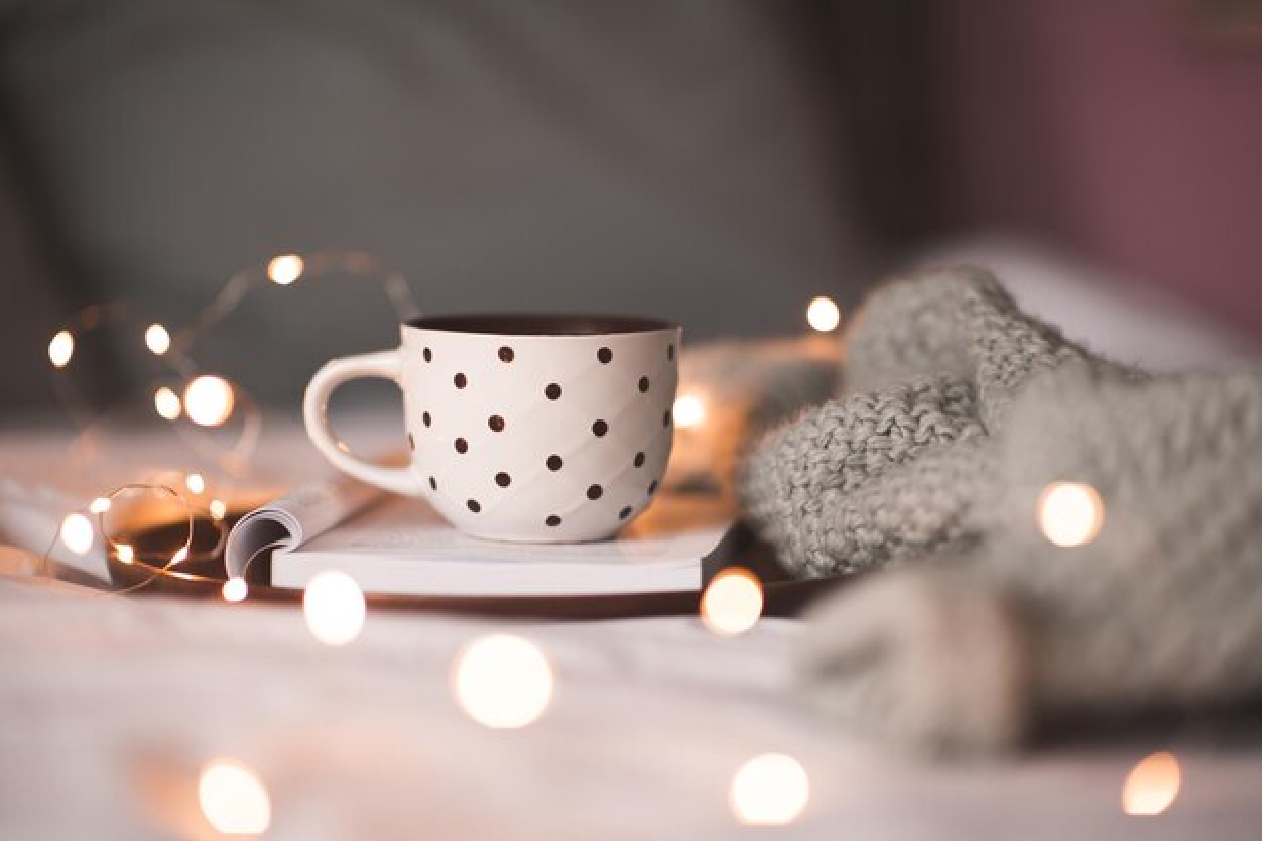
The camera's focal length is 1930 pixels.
In this picture, how far from the camera is the open book? Answer: 64.3 centimeters
Does the white cup seen at 521,420 or pixel 1017,690 sit farther from the camera? Answer: the white cup seen at 521,420
Who's farther from the camera here, pixel 1248,694 or pixel 539,577? Answer: pixel 539,577
Depth of the cup rim from the viewer? Answer: 73.7 centimeters
How far into the scene is pixel 7,525, counting from the camera? Answer: 72.8 centimeters
Give an estimate of the distance between the cup rim seen at 539,323 and the open book seen at 456,557. Answer: 12.7 centimeters
Now find how far the white cup seen at 521,420 is from pixel 539,577. Answer: 5.7 centimeters
